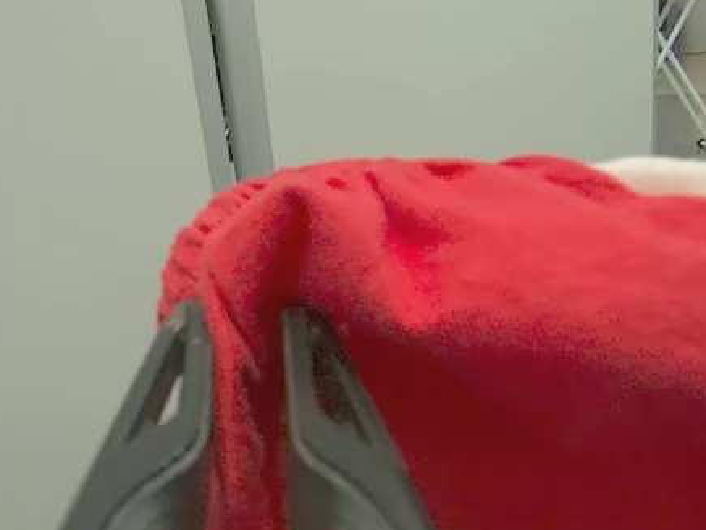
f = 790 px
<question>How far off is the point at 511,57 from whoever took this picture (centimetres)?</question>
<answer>About 112.0 centimetres.</answer>
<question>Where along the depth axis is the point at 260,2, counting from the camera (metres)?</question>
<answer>It's about 0.778 metres away.</answer>
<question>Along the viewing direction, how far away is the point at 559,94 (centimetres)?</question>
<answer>The point at 559,94 sits about 123.1 centimetres away.</answer>
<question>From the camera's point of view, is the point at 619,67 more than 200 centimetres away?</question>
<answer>no</answer>
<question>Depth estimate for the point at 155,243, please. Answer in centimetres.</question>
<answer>The depth is 70.2 centimetres.</answer>
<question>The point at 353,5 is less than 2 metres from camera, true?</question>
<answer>yes</answer>
